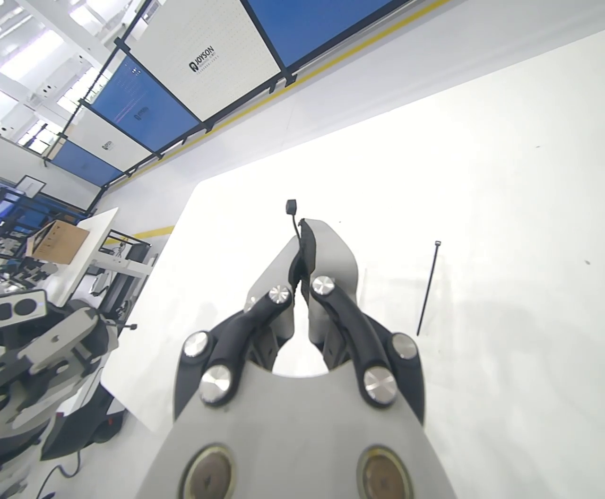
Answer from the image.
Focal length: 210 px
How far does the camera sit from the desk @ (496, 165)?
about 257 mm
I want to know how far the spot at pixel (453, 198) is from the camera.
about 266 mm
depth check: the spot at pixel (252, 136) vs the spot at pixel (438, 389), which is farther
the spot at pixel (252, 136)
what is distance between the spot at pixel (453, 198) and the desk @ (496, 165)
about 62 mm
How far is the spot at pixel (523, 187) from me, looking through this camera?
about 232 mm
